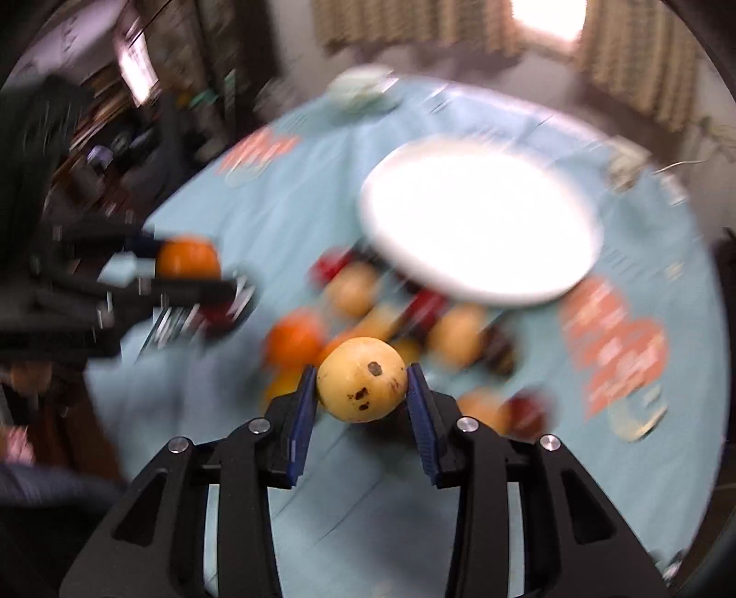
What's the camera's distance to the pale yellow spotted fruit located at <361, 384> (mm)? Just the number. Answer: 98
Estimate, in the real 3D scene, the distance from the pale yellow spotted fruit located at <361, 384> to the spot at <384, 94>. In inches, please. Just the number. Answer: 20.1
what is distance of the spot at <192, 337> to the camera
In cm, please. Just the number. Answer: 23.8
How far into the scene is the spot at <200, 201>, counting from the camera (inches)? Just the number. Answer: 14.3
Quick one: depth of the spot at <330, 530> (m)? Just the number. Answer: 0.145
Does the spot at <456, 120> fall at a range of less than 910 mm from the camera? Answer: yes
